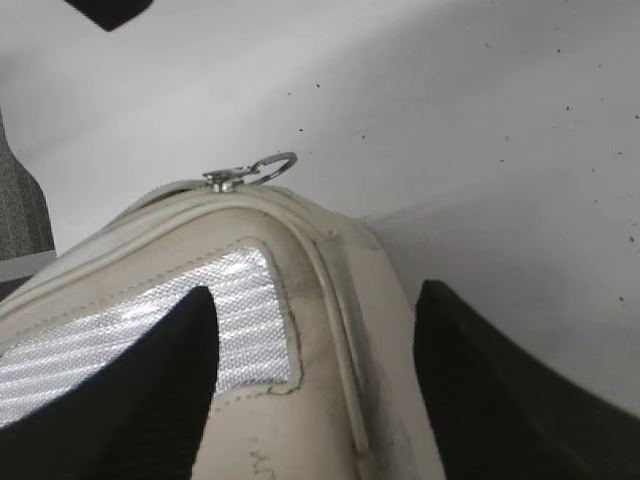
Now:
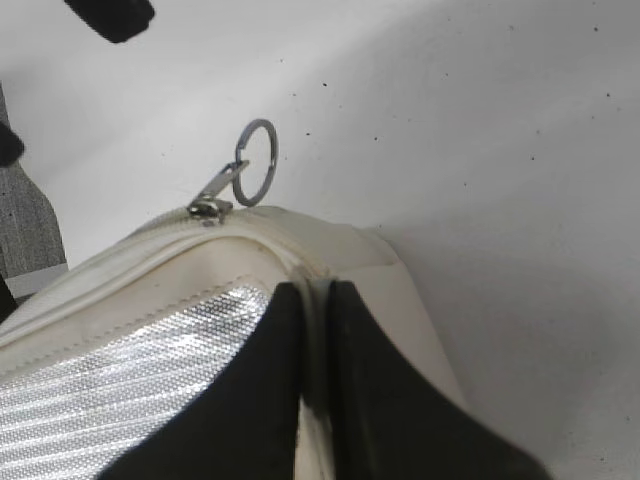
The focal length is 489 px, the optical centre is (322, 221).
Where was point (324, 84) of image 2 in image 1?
[317, 85]
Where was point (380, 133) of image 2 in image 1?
[366, 132]
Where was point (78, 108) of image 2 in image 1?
[71, 95]
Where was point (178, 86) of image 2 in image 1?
[174, 79]
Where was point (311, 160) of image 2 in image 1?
[301, 154]
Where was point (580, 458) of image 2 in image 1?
hidden
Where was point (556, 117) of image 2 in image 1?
[523, 125]
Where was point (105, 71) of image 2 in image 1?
[101, 60]
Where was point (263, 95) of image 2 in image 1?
[257, 92]
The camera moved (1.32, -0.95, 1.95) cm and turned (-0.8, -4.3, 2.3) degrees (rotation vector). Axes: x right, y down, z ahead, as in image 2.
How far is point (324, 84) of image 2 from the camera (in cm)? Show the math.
Match in image 1: (317, 85)
Lens distortion: small
With the camera's turn undone = (317, 85) rotated by (0.8, 4.3, -2.3) degrees = (348, 77)
Disparity in x = 348 - 324 = 24 px
Pixels from centre = 348 - 322 = 26 px
Depth = (focal length * move right - pixels from centre * move ahead) / disparity = (489 * 1.32 - 26 * 1.95) / 24 = (645.48 - 50.7) / 24 = 594.78 / 24 = 24.8 cm
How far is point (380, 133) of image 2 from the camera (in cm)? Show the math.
Match in image 1: (366, 132)
Lens distortion: small
With the camera's turn undone = (366, 132) rotated by (0.8, 4.3, -2.3) degrees = (400, 122)
Disparity in x = 400 - 380 = 20 px
Pixels from centre = 400 - 322 = 78 px
Depth = (focal length * move right - pixels from centre * move ahead) / disparity = (489 * 1.32 - 78 * 1.95) / 20 = (645.48 - 152.1) / 20 = 493.38 / 20 = 24.7 cm
